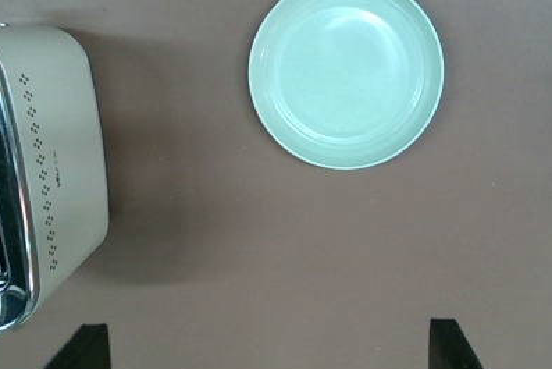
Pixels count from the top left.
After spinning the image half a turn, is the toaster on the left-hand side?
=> no
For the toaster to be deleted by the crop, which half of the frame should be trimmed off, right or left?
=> left
